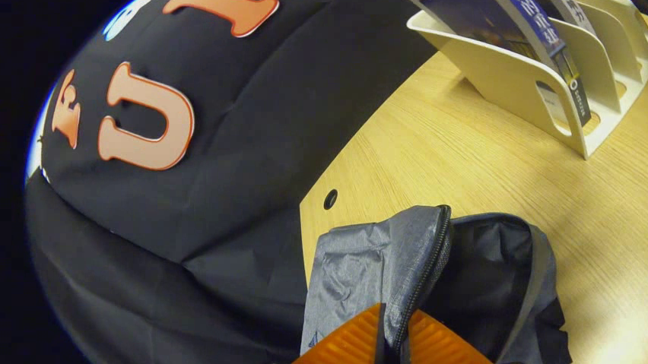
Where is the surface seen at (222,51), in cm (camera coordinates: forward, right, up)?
(43.9, -25.0, 33.1)

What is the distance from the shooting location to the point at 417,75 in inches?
21.61

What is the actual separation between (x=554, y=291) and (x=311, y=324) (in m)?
0.36

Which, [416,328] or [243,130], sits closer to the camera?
[416,328]

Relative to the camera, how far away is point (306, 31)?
0.45 meters

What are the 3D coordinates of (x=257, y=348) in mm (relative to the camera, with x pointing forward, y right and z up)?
(594, -261, -581)

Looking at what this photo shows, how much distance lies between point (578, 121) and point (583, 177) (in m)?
0.08

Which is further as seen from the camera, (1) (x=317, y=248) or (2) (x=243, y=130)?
(2) (x=243, y=130)

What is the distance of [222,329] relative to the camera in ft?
2.05

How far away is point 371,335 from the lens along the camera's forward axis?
88mm

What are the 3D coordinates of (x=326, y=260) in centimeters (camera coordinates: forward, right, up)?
(40.7, 0.0, -15.4)

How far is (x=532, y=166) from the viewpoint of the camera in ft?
0.68

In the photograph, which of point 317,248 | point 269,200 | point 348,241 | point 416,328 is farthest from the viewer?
point 269,200

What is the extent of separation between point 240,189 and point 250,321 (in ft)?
1.74

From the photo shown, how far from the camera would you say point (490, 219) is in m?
0.18

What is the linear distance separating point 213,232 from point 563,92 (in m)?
0.94

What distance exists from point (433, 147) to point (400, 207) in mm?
132

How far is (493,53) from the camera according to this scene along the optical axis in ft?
0.53

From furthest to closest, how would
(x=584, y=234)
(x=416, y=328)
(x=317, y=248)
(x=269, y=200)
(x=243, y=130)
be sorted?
(x=269, y=200) > (x=243, y=130) > (x=317, y=248) > (x=584, y=234) > (x=416, y=328)

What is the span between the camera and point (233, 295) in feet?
2.68

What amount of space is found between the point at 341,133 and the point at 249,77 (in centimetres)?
30.7

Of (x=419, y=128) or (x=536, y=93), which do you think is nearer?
(x=536, y=93)

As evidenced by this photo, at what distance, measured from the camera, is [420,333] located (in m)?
0.09
